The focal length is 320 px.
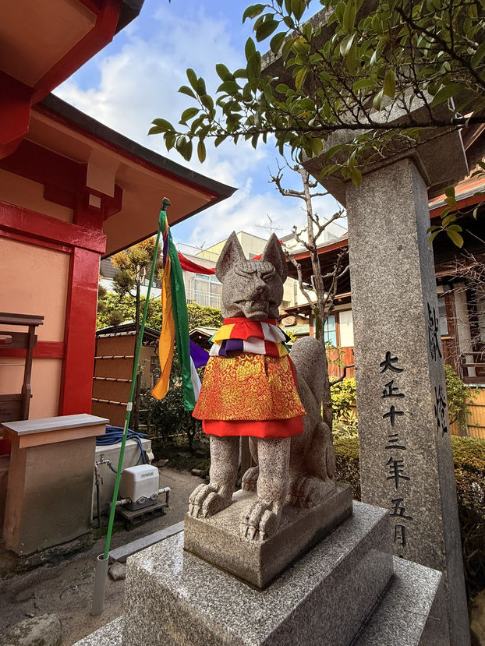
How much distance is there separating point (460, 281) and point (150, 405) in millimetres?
7302

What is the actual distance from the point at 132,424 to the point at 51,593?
3792 mm

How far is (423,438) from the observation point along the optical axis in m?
2.44

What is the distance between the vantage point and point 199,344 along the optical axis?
10.2 metres

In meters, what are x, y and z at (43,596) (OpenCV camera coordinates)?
(-1.68, 2.31, 2.73)

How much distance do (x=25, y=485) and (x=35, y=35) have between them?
4029 mm

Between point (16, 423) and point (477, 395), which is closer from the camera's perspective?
point (16, 423)

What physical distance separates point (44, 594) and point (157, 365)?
5.59 metres

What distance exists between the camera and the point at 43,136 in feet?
13.1

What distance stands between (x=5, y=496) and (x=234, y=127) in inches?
164

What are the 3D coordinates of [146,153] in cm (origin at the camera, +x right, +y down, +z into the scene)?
(-128, -225, 432)

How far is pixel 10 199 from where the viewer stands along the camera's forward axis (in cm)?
412

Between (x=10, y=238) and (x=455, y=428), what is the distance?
869 cm

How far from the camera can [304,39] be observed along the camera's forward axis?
125 cm

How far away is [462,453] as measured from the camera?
10.4ft

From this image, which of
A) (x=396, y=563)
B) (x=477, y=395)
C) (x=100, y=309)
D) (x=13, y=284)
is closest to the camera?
(x=396, y=563)

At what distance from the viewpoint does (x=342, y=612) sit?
153 cm

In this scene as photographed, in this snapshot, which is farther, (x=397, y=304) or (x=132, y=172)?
(x=132, y=172)

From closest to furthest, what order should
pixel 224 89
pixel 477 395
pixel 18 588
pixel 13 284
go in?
1. pixel 224 89
2. pixel 18 588
3. pixel 13 284
4. pixel 477 395

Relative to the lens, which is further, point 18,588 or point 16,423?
point 16,423

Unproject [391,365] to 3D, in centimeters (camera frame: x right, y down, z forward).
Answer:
(121, 34, 263)

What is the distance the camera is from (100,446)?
4287 millimetres

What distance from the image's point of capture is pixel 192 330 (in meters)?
10.1
